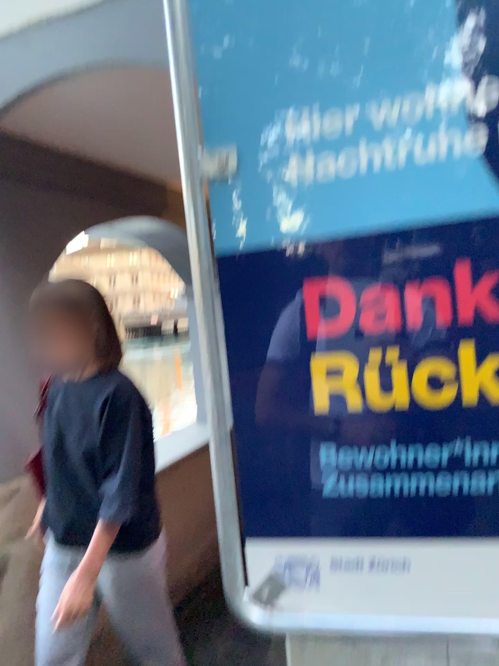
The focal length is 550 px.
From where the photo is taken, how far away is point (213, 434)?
0.73 metres

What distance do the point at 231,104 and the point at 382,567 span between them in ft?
2.06

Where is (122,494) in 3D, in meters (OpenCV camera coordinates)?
(-0.33, 0.45, 1.47)

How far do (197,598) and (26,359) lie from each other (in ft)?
5.81

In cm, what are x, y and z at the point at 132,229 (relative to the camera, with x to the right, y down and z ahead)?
(-60, -50, 286)

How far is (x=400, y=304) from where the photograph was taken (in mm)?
683

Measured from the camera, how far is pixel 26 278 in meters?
2.19

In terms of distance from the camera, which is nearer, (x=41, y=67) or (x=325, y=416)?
(x=325, y=416)

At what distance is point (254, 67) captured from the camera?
70 centimetres

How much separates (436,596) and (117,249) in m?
2.46

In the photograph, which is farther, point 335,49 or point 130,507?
point 130,507

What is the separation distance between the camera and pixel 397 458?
696mm

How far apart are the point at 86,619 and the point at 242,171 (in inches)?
58.3

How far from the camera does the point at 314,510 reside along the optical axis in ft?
2.38

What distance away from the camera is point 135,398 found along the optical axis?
1.62 meters

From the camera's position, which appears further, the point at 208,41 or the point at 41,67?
the point at 41,67

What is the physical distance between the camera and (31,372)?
2.15 m

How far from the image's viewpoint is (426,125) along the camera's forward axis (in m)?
0.66

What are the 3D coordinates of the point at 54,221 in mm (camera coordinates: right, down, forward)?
(-822, -443, 2348)

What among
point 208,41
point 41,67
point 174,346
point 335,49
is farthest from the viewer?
point 174,346

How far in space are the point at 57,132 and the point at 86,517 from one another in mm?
1288

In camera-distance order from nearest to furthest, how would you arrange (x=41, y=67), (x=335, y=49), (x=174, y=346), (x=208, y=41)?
1. (x=335, y=49)
2. (x=208, y=41)
3. (x=41, y=67)
4. (x=174, y=346)

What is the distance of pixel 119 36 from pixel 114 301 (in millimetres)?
1620
